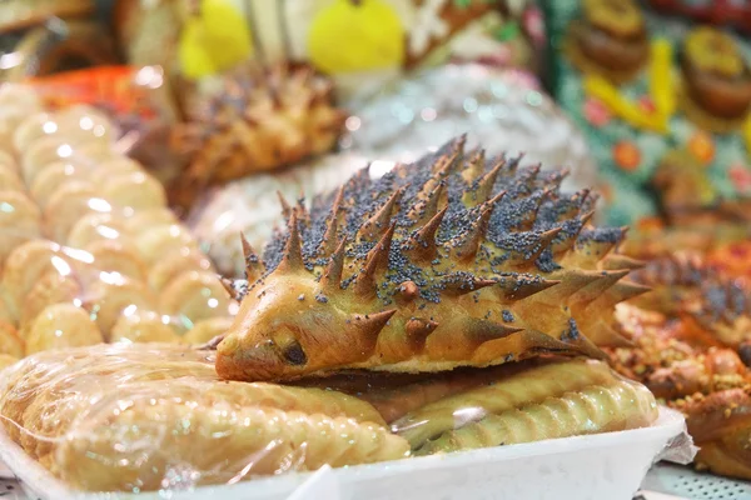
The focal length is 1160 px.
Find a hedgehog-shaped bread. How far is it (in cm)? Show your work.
Position in the image: (431, 276)
Endpoints: (239, 310), (622, 235)
Span in pixels = sqrt((622 - 239)^2 + (310 - 235)^2) = 390 px
Real span ≈ 19.2 cm
Depth = focal length * real span / span in pixels = 1160 * 19.2 / 390 = 57.1 cm
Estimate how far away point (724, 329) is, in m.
0.78
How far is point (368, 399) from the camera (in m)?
0.56
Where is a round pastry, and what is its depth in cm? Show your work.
Position in the image: (61, 329)
Endpoints: (28, 334), (95, 325)
Span in pixels = sqrt((95 - 28)^2 + (334 - 325)^2) = 68 px
Real span ≈ 4.0 cm
Depth = focal length * real span / span in pixels = 1160 * 4.0 / 68 = 68.2 cm
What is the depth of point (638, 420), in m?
0.59
